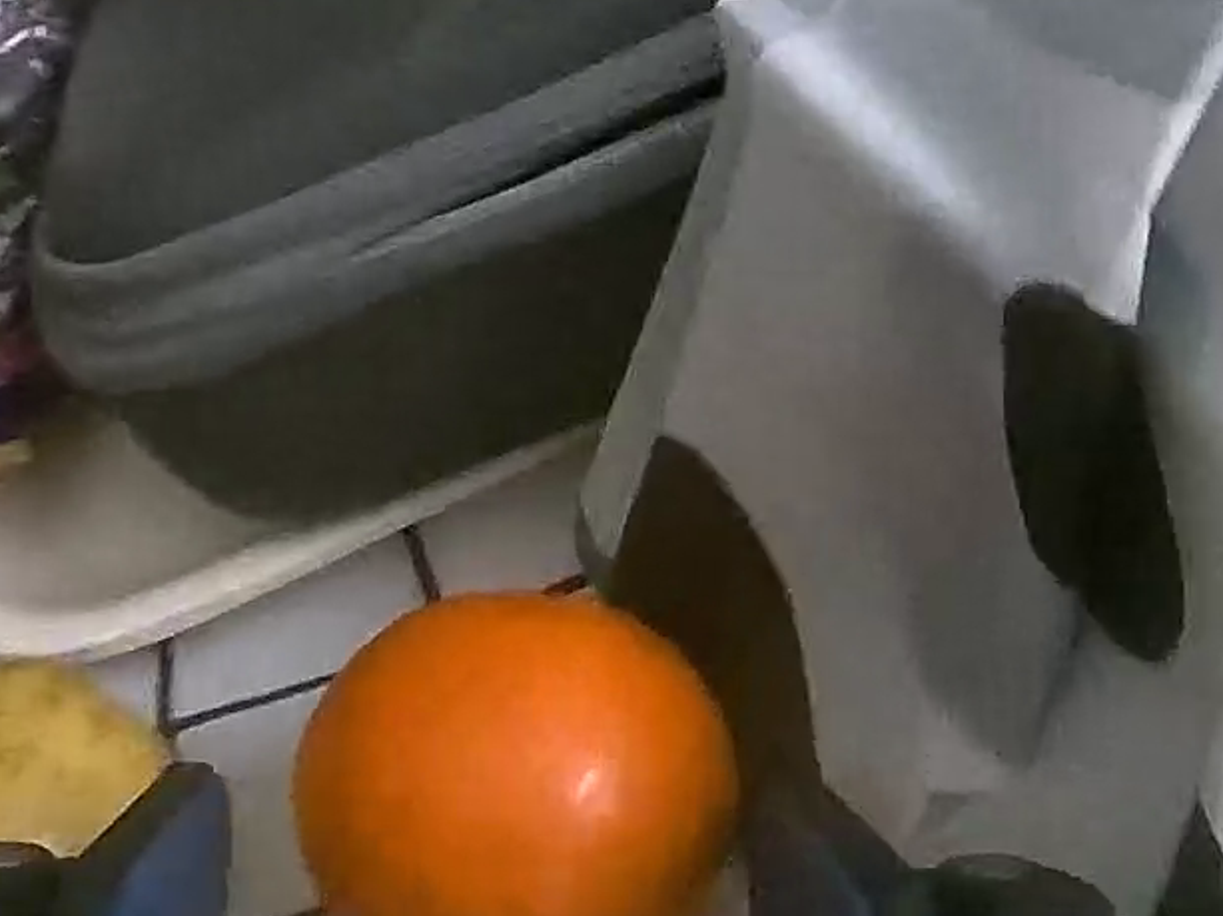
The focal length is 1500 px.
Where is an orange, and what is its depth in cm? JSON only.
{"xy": [513, 773], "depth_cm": 15.3}
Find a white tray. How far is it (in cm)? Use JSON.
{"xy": [82, 547], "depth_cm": 25.3}
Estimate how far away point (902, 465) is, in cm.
15.1
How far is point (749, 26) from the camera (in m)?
0.152
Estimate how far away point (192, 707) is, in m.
0.234
